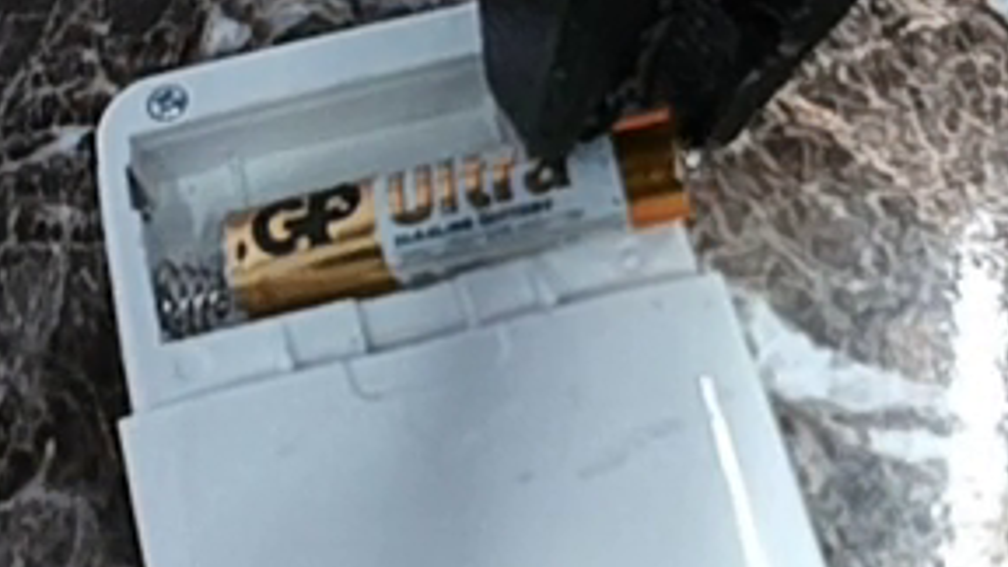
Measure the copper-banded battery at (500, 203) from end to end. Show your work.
Real span ≈ 4.1 cm
Edge pixels: (225, 271), (681, 160)
Span in the image = √((681 − 225)² + (271 − 160)²) = 469 px
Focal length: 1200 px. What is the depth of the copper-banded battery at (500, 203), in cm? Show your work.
Distance from the camera = focal length × real span / span in the image = 1200 × 4.1 / 469 = 10.5 cm
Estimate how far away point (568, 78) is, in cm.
9.1
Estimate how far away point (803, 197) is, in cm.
12.6
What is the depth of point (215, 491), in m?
0.094
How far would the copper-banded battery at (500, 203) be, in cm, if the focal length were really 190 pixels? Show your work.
Distance from the camera = focal length × real span / span in the image = 190 × 4.1 / 469 = 1.7 cm
